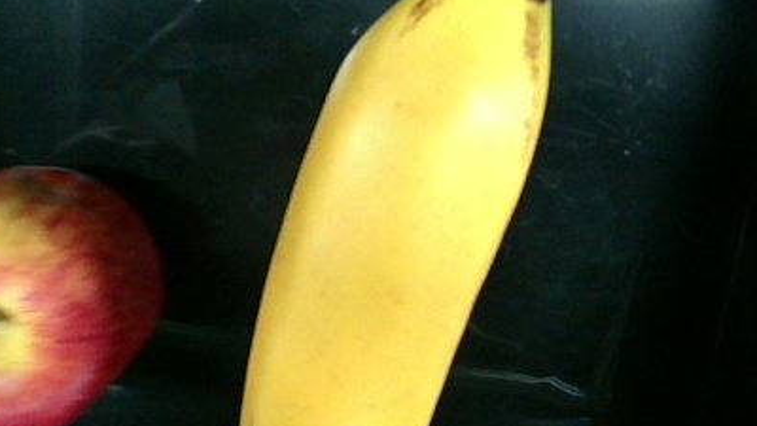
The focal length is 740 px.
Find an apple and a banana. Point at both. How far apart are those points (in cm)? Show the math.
Apple: pixel (19, 294), depth ≈ 18.8 cm
Banana: pixel (411, 178), depth ≈ 10.9 cm
Offset in the image plane ≈ 10.0 cm
Depth offset = 18.8 − 10.9 = 7.9 cm
Distance = √(offset in the image plane² + depth offset²) = √(10.0² + 7.9²) = 12.7 cm
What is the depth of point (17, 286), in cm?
18.8
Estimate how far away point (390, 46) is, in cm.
11.0
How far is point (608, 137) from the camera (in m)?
0.23
